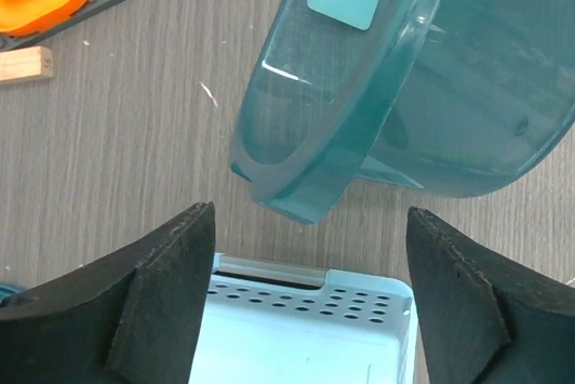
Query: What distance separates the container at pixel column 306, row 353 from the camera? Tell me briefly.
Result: Around 25 centimeters.
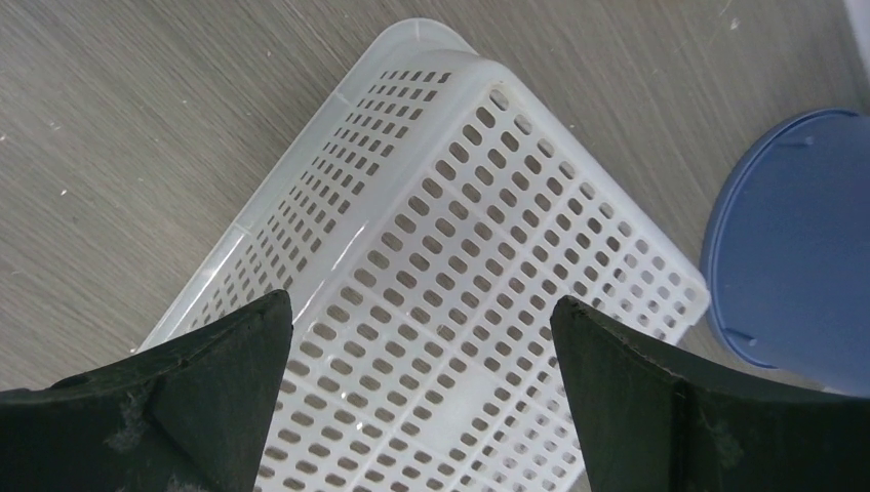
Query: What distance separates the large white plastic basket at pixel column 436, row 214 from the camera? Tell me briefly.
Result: Around 19 centimeters.
